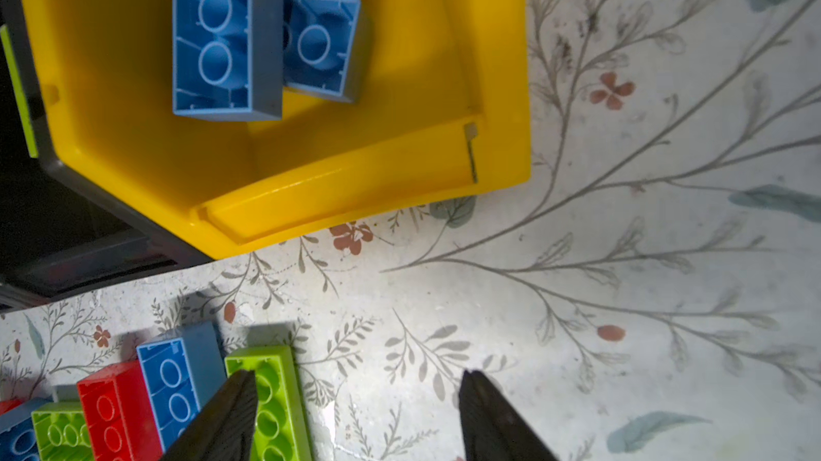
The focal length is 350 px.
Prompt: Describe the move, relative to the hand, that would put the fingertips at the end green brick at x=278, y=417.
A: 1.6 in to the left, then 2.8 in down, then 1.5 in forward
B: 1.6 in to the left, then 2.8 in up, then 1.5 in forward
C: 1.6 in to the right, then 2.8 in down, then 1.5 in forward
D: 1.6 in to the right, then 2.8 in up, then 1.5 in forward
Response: A

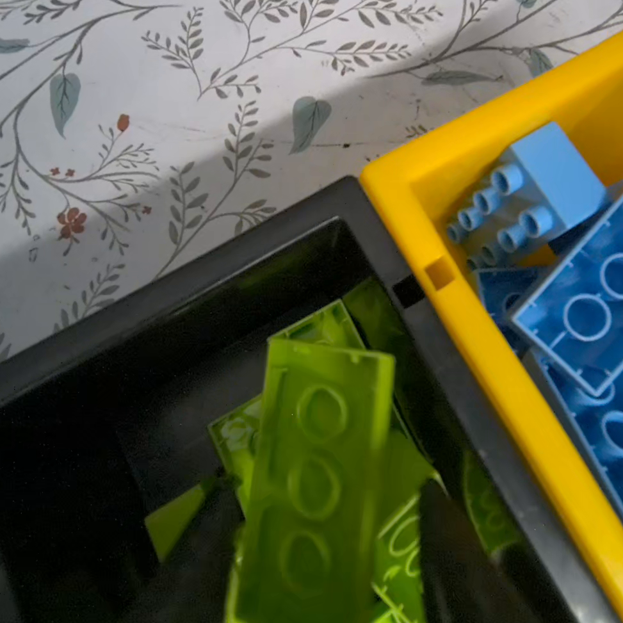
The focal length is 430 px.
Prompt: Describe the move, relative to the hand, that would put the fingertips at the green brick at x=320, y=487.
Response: 0.0 in to the left, then 0.3 in up, then 0.1 in back

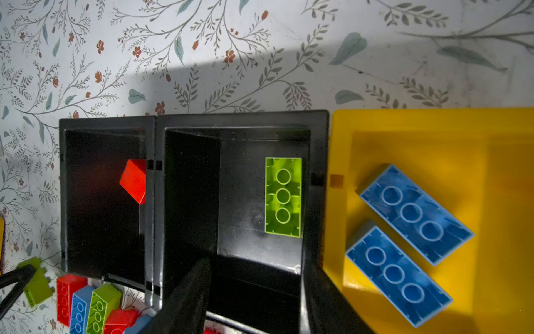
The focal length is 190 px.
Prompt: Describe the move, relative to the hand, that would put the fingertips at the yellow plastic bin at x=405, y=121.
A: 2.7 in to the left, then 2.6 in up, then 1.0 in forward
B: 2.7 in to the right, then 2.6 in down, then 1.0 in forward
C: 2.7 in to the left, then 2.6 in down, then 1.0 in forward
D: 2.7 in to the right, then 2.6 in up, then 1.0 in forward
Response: D

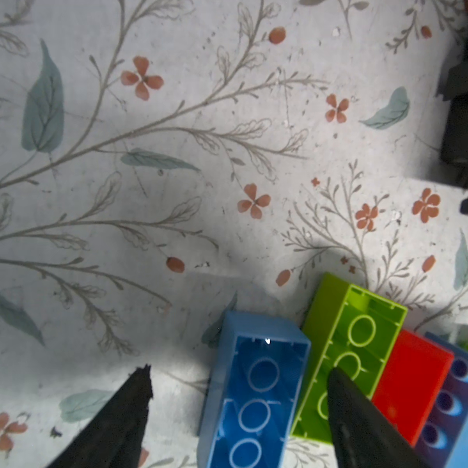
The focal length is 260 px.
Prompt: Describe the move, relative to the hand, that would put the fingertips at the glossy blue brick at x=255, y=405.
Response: 0.3 in to the right, then 0.6 in down, then 0.1 in forward

